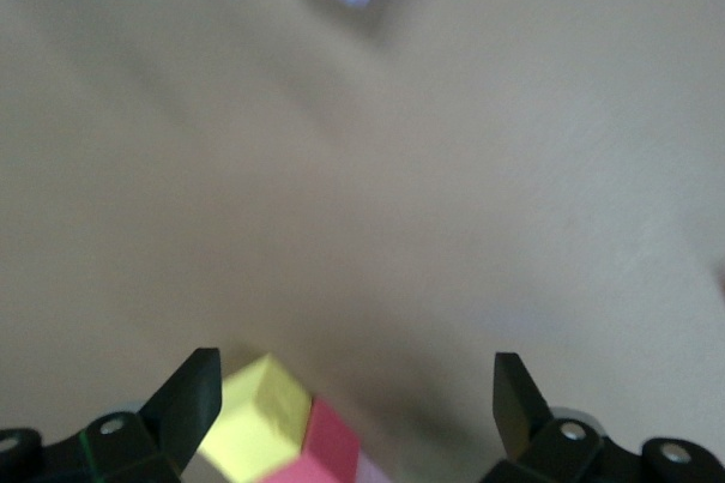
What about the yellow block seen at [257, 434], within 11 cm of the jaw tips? no
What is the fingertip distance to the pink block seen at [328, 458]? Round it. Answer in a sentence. The Euclidean distance from the gripper fingertips to the pink block seen at [328, 458] is 10 in.
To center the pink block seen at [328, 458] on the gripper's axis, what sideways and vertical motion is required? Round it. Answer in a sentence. To center the pink block seen at [328, 458] on the tool axis, the gripper moves 1 in to the left and 6 in down.
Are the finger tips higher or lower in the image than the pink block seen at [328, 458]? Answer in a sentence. In the image, the finger tips appear higher than the pink block seen at [328, 458].
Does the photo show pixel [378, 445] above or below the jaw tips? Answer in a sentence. Pixel [378, 445] appears below the jaw tips in the photo.
